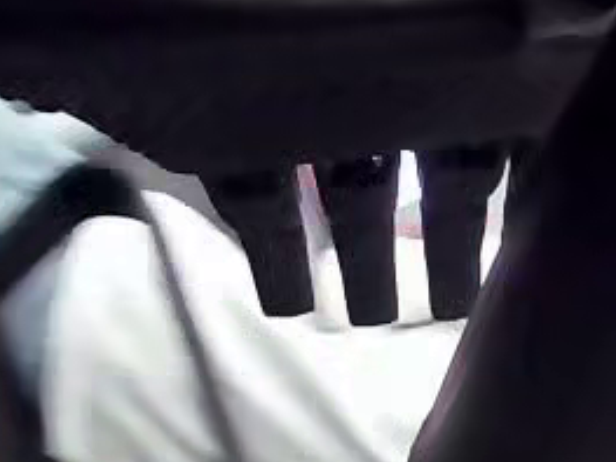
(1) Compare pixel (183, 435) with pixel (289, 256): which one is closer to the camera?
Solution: pixel (289, 256)
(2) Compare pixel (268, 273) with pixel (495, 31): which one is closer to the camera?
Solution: pixel (495, 31)
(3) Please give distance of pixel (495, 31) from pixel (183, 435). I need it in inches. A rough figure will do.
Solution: 22 inches
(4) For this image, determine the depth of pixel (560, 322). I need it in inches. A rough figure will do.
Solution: 2 inches
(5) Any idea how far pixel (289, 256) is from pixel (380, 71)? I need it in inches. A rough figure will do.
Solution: 4 inches
